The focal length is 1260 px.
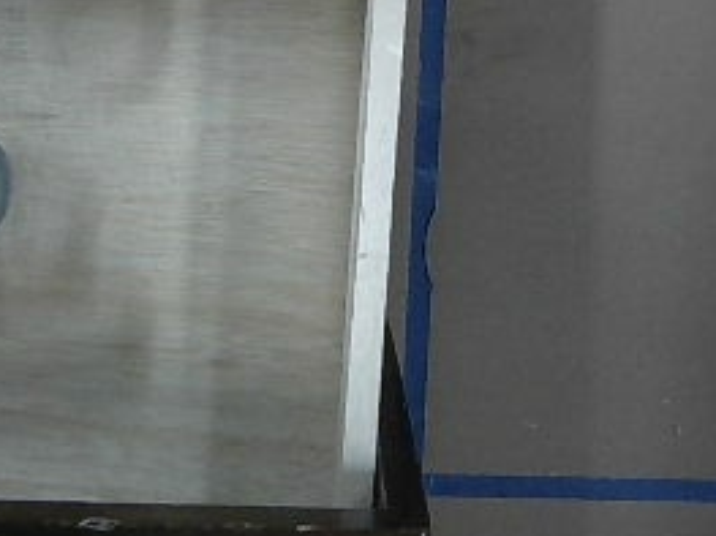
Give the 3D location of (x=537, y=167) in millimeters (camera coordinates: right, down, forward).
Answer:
(73, -41, 515)

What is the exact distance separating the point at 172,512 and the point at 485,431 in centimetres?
23.2

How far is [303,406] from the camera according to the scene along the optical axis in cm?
40.9

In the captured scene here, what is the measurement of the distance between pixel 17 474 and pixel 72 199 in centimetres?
8.9

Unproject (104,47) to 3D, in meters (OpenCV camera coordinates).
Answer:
(-0.079, -0.069, 0.389)

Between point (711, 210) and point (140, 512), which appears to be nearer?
point (140, 512)

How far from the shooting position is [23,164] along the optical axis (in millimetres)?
392

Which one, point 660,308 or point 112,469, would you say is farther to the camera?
point 660,308

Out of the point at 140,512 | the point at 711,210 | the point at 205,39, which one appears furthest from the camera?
the point at 711,210

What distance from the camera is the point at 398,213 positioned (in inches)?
20.38

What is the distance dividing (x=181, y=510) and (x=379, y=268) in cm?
8.4

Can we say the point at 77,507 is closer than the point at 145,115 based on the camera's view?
Yes

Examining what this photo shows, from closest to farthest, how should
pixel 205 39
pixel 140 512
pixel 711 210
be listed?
1. pixel 140 512
2. pixel 205 39
3. pixel 711 210

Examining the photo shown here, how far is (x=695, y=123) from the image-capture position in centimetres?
51.3

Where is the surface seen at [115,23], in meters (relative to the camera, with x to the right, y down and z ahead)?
(-0.076, -0.076, 0.388)

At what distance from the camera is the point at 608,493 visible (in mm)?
552

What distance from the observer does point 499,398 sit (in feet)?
1.771

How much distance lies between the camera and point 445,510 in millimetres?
552

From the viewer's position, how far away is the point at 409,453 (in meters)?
0.370

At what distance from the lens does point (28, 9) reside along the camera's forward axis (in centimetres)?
38.6

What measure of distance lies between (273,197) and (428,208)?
13.2 centimetres

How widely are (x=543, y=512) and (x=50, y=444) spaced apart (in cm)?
23.4

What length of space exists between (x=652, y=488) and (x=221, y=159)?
262 millimetres
